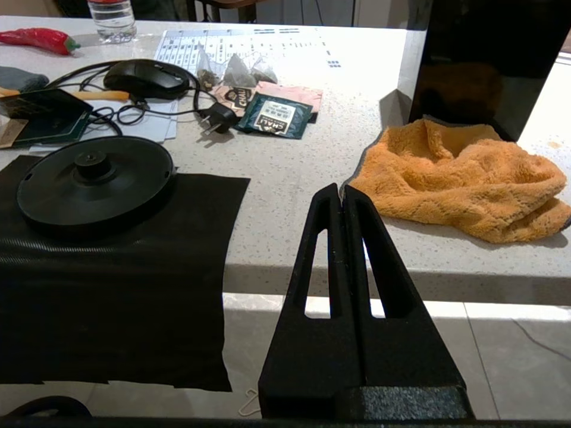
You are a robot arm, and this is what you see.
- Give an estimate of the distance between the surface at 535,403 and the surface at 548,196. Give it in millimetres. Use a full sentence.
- The surface at 535,403 and the surface at 548,196 are 1038 mm apart.
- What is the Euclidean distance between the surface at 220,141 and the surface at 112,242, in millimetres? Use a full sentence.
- distance from the surface at 220,141 to the surface at 112,242 is roughly 174 mm
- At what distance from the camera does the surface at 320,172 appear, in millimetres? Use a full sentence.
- The surface at 320,172 has a depth from the camera of 399 mm.
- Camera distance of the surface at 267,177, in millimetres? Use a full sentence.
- The range from the camera to the surface at 267,177 is 393 mm.
